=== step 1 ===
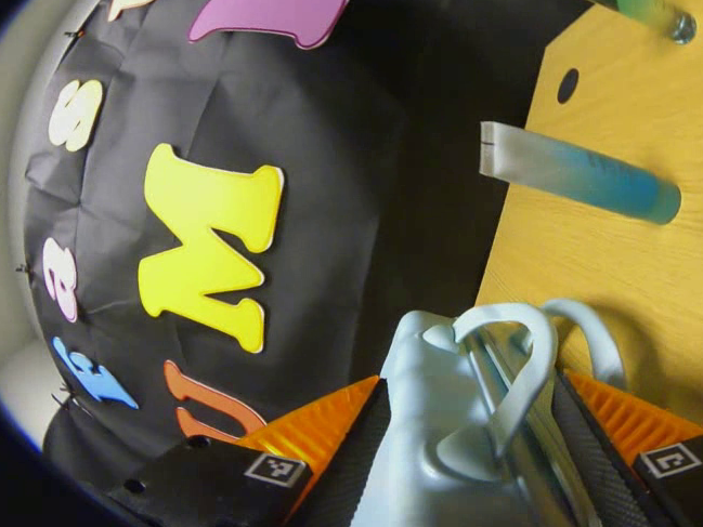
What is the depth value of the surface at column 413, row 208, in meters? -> About 0.494 meters from the camera.
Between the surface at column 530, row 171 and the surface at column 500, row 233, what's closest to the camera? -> That's the surface at column 530, row 171.
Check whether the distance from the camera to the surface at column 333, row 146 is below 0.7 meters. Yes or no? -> Yes
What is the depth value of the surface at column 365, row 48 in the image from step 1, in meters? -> 0.449 meters, roughly.
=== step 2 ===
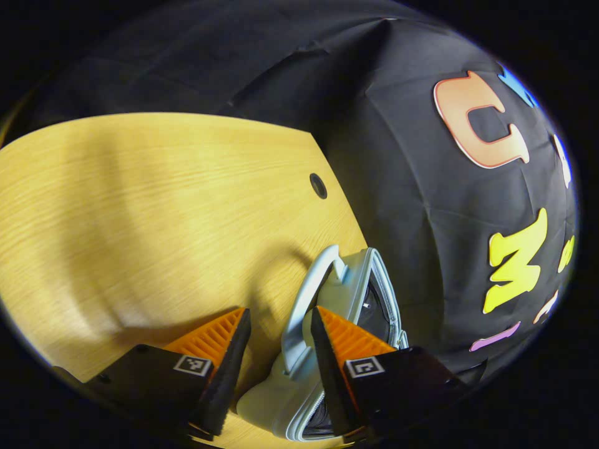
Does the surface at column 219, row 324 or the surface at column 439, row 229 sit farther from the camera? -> The surface at column 439, row 229 is further.
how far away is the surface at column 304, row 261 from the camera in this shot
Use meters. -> 0.237 meters or so.
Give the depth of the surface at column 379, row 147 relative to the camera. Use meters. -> Estimated at 0.399 meters.
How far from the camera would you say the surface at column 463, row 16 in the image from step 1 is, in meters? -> 0.411 meters or so.
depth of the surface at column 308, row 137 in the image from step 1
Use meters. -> 0.496 meters or so.
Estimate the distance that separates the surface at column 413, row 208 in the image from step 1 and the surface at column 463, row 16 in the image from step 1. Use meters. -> About 0.377 meters, straight-line.
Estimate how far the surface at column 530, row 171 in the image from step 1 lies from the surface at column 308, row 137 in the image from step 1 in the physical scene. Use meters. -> Looks like 0.425 meters.
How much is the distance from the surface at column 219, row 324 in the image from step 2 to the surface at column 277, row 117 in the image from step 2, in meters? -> The distance is about 0.545 meters.
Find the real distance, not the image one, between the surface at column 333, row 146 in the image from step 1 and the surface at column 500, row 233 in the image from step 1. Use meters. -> Looks like 0.289 meters.
